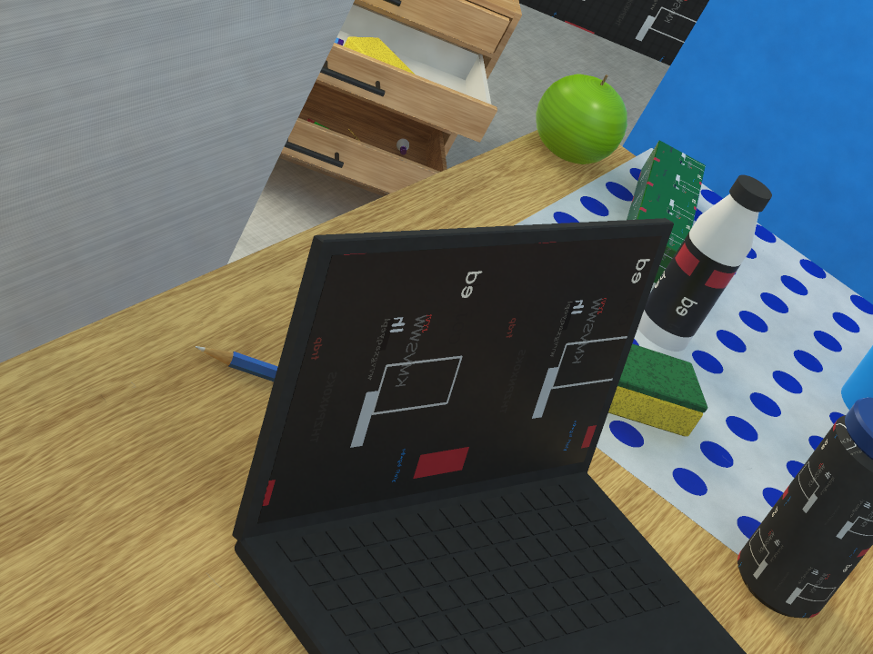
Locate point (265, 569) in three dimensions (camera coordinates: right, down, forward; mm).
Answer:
(-96, 136, 1042)

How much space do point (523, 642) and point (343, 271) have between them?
0.25 m

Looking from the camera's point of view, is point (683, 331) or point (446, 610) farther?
point (683, 331)

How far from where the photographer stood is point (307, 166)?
3356mm

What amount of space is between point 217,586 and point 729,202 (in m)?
0.58

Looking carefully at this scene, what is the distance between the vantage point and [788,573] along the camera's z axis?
1.24 meters

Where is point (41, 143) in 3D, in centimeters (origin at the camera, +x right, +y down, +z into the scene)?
(-32.7, -15.2, 154.0)

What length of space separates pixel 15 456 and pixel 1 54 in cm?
46.6

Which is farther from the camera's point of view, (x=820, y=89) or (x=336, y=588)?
(x=820, y=89)

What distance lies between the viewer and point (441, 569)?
3.644 ft

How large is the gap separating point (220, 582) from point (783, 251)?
85.8 centimetres

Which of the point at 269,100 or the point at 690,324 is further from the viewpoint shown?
the point at 269,100

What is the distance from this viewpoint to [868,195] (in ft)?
6.37

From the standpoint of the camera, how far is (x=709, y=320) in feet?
5.11

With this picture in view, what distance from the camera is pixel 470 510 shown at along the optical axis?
1171mm

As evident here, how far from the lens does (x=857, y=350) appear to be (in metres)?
1.64

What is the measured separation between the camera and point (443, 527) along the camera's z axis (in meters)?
1.15

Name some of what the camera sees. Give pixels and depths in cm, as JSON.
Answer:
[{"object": "laptop", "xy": [461, 450], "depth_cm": 115.7}, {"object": "bottle", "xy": [703, 266], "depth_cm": 144.2}]
